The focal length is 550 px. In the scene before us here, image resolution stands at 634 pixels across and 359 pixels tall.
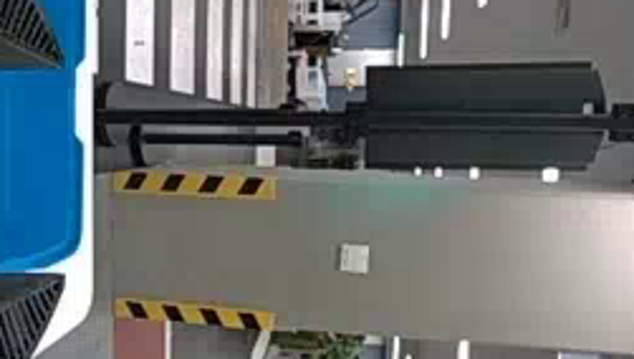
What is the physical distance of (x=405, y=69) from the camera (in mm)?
1851

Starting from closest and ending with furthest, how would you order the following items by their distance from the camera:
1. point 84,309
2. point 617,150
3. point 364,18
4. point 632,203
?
point 84,309, point 632,203, point 617,150, point 364,18

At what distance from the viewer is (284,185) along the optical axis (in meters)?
2.562

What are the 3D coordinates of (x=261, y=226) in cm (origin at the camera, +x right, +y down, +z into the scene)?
(-26.9, 21.9, 257.8)

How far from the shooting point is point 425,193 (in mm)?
2539

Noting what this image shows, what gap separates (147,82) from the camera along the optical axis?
3016mm

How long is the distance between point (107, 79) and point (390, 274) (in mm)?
1599

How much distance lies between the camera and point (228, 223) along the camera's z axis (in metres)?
2.583

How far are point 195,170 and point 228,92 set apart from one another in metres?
2.611

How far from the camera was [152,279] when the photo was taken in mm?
2617

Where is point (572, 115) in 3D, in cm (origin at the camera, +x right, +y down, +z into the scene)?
(74.9, -19.3, 173.4)

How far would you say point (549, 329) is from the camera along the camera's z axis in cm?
255.5

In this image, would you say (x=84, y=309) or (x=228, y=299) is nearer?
(x=84, y=309)

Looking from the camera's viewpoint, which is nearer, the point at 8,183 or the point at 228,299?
the point at 8,183

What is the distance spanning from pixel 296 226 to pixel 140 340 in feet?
3.620

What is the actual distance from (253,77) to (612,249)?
4.846m

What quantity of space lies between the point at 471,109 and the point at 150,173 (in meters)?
1.546

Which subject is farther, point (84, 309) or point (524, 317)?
point (524, 317)

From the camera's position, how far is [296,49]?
31.893 ft

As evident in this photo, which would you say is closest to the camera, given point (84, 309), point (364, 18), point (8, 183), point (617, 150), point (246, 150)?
point (8, 183)

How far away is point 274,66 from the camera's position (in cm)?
784.9

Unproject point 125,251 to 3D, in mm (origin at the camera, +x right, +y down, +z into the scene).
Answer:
(-949, 356, 2615)

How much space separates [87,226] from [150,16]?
2537mm
